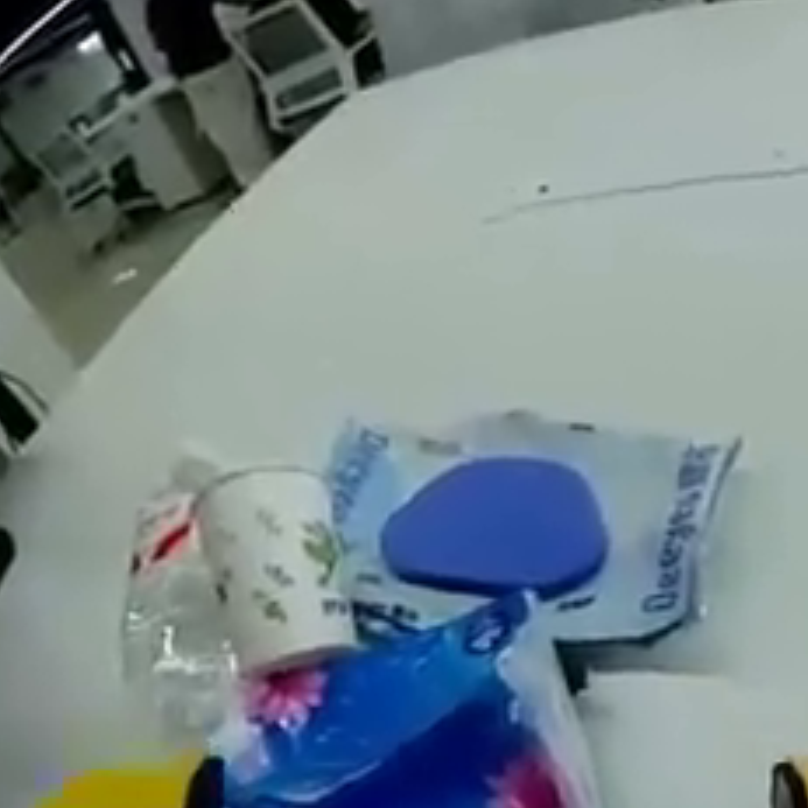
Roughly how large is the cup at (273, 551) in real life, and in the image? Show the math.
Actual size ≈ 8.4 cm
Opposite edges: (253, 471), (302, 664)
Size in the image = √((302 - 253)² + (664 - 471)²) = 199 px
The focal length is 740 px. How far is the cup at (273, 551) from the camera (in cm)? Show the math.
Depth = focal length × actual size / size in the image = 740 × 8.4 / 199 = 31.2 cm
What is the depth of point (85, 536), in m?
0.489
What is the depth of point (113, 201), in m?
3.909
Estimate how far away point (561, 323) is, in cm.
45.2
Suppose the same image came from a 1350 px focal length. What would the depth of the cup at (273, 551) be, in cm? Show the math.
Depth = focal length × actual size / size in the image = 1350 × 8.4 / 199 = 57.0 cm
